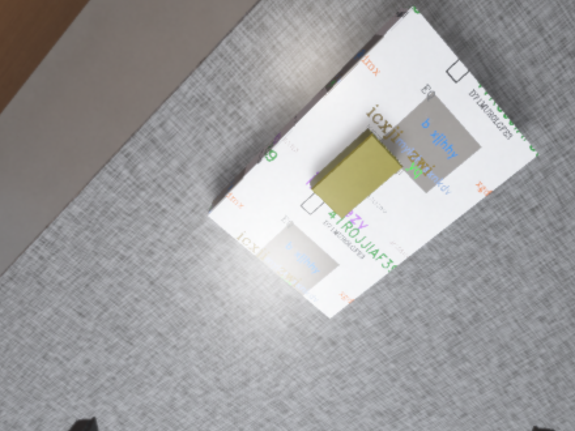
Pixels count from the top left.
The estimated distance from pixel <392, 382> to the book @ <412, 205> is 22.8 cm.
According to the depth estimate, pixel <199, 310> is 45.3 cm from the camera.
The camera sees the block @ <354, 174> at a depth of 33.5 cm.
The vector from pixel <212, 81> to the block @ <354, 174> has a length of 13.9 cm.
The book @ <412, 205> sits 36.8 cm from the camera.
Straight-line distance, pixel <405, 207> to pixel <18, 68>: 110.4 cm.
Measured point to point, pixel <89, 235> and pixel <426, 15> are 35.1 cm apart.
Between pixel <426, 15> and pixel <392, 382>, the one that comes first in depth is pixel <426, 15>.
